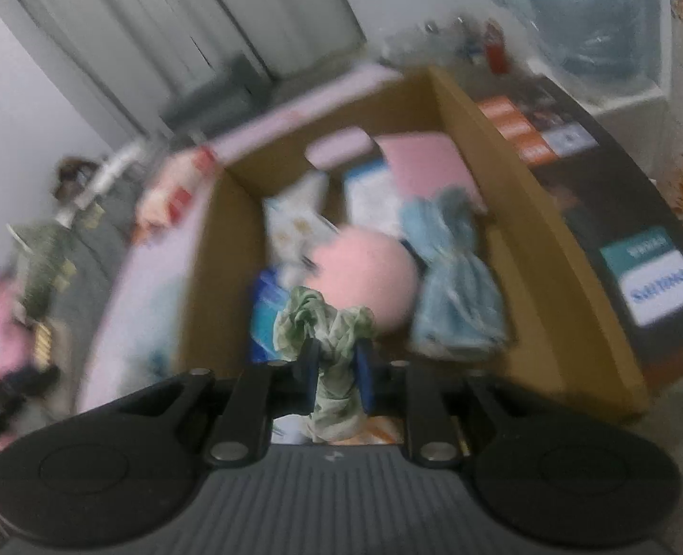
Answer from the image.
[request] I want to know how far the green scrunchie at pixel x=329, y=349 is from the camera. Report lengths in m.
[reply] 0.134 metres.
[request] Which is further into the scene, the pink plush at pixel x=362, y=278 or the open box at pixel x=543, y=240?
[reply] The pink plush.
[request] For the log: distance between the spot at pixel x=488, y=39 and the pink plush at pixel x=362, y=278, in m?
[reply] 1.603 metres.
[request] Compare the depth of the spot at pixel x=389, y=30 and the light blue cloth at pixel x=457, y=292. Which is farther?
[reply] The spot at pixel x=389, y=30.
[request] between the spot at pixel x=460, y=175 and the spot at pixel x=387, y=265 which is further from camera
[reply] The spot at pixel x=460, y=175.
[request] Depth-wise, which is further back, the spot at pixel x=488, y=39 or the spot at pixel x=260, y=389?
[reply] The spot at pixel x=488, y=39.
